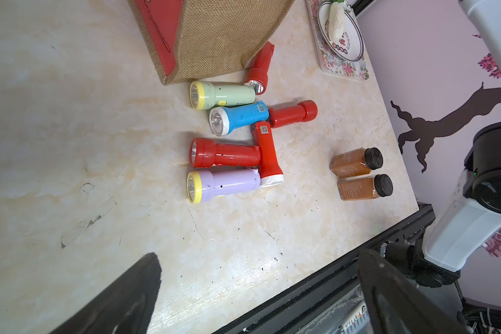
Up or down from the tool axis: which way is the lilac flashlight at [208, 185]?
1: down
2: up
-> 1
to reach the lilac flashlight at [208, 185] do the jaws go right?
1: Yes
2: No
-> 2
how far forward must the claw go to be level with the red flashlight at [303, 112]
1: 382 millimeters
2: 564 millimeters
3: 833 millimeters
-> 1
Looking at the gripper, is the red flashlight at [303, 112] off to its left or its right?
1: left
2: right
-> 2
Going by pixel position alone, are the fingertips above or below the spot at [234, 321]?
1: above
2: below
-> 1
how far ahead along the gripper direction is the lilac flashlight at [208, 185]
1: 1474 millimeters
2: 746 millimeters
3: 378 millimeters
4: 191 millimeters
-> 4
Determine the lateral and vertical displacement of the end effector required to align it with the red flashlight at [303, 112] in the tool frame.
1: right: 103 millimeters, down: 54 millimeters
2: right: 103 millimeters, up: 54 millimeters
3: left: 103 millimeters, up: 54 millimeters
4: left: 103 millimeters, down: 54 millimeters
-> 1
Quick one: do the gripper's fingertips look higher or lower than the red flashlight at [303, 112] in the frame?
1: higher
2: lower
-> 2
